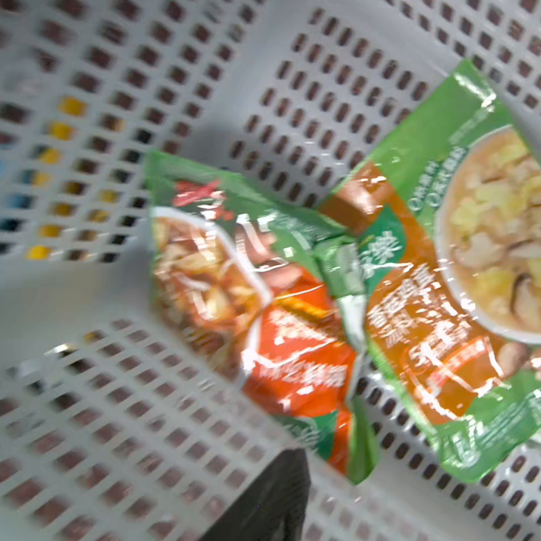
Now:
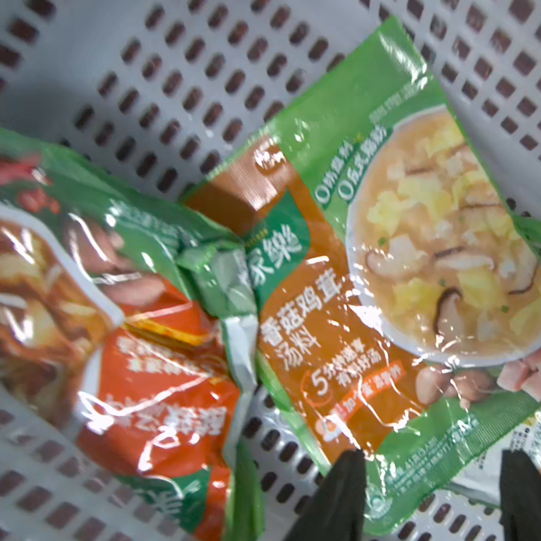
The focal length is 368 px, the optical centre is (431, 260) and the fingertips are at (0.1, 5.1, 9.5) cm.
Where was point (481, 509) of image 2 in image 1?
out of view
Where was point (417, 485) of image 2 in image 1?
[501, 442]
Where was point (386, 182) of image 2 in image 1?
[466, 191]
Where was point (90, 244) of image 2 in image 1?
[251, 243]
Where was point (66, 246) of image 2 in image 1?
[235, 245]
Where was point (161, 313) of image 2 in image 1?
[299, 293]
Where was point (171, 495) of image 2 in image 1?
[310, 430]
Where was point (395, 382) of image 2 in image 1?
[479, 355]
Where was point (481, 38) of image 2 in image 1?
out of view
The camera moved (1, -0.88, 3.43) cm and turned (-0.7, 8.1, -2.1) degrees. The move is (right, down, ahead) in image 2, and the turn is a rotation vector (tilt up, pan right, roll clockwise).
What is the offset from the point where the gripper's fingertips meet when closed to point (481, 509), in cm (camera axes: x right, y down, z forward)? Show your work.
Same point in image 1: out of view, so can't triangulate
Depth by eye ≈ 18.0 cm
Right of the camera ≈ 2.5 cm
Down from the camera ≈ 11.4 cm
Offset = (right, down, depth) - fingertips = (2.5, 11.4, 18.0) - (0.1, 5.1, 9.5) = (2.4, 6.3, 8.5) cm
Is that point where the fingertips would close? no
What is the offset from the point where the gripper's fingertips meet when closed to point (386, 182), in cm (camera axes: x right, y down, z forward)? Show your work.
Same point in image 1: (466, 191)
Lens distortion: small
Without the rotation = (466, 191) rotated by (0.7, -8.1, 2.1) degrees = (416, 187)
Parallax in x = 416 - 386 = 30 px
Pixels from centre = 416 - 431 = -15 px
Depth = (focal length * move right - pixels from centre * move ahead) / parallax = (368 * 1 - (-15) * 3.43) / 30 = (368 - (-51.45)) / 30 = 419.45 / 30 = 14.0 cm
Right of the camera ≈ -1.7 cm
Down from the camera ≈ -2.8 cm
Offset = (right, down, depth) - fingertips = (-1.7, -2.8, 14.0) - (0.1, 5.1, 9.5) = (-1.8, -7.9, 4.5) cm
Is that point where the fingertips would close? no
